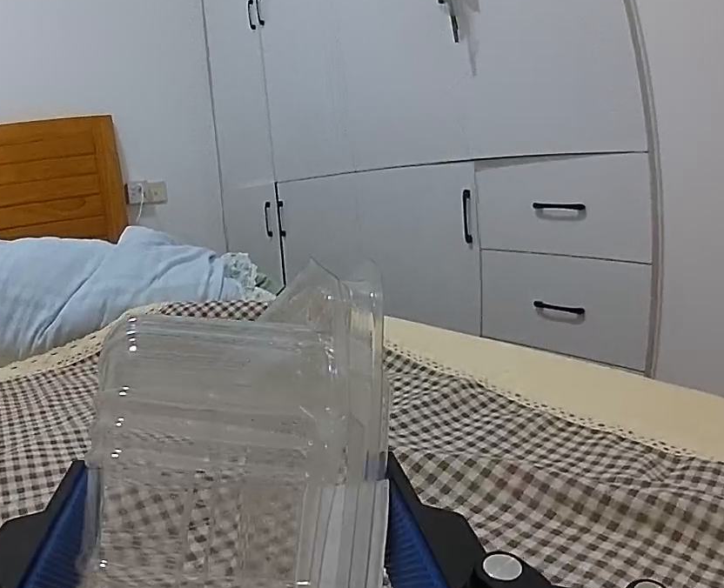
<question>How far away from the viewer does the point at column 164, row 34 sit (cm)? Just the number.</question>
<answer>194.7</answer>
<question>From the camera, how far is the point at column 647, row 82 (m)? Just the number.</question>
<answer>0.852</answer>
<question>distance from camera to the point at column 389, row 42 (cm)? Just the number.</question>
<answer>131.7</answer>
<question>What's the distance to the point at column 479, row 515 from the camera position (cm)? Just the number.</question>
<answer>31.7</answer>
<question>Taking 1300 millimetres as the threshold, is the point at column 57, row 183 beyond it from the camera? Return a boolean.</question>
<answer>true</answer>
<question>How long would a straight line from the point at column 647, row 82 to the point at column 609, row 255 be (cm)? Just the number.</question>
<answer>34.4</answer>
